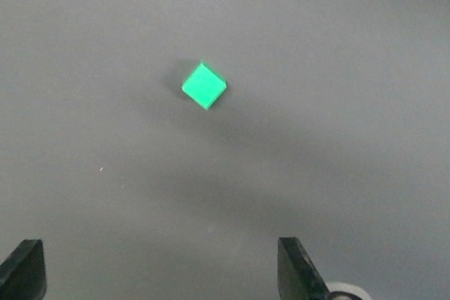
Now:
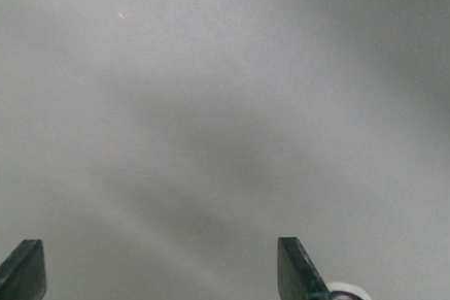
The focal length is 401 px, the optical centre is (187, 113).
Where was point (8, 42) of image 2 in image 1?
[85, 0]
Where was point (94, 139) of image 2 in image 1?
[167, 59]
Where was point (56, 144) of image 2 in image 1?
[139, 71]
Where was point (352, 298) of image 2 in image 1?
on the gripper
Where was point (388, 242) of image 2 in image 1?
[418, 78]
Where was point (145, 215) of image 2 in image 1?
[221, 109]
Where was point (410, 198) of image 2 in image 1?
[426, 36]
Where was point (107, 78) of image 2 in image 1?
[166, 7]
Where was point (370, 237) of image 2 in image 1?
[402, 78]
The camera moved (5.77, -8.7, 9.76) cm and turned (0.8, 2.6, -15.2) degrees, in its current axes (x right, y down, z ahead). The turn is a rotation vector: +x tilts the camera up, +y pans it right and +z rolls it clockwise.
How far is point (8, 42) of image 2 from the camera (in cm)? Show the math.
In image 1: (85, 0)
Lens distortion: small
With the camera's turn undone = (85, 0) rotated by (-0.8, -2.6, 15.2) degrees = (99, -21)
Parallax in x = 99 - 8 = 91 px
Pixels from centre = 99 - 187 = -88 px
Depth = (focal length * move right - pixels from centre * move ahead) / parallax = (401 * 5.77 - (-88) * 9.76) / 91 = (2313.77 - (-858.88)) / 91 = 3172.65 / 91 = 34.9 cm
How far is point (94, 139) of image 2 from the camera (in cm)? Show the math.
In image 1: (167, 59)
Lens distortion: small
With the camera's turn undone = (167, 59) rotated by (-0.8, -2.6, 15.2) degrees = (163, 59)
Parallax in y = 59 - 139 = -80 px
Pixels from centre = 59 - 113 = -54 px
Depth = (focal length * move down - pixels from centre * move ahead) / parallax = (401 * (-8.7) - (-54) * 9.76) / (-80) = (-3488.7 - (-527.04)) / (-80) = -2961.66 / (-80) = 37.0 cm
